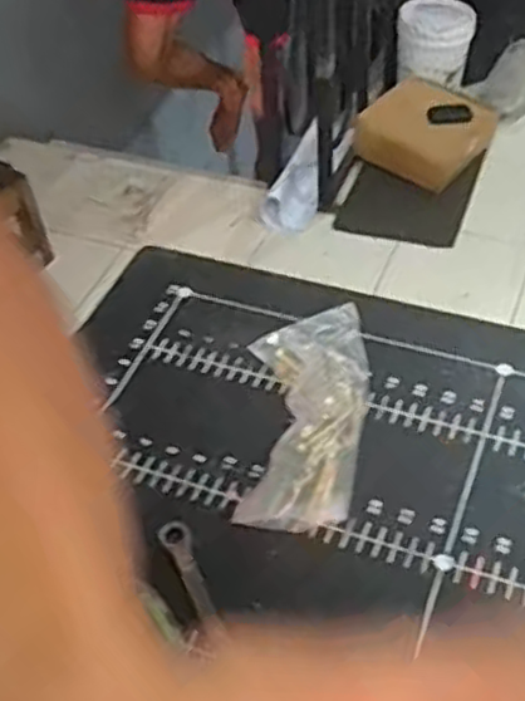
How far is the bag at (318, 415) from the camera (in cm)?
54.2
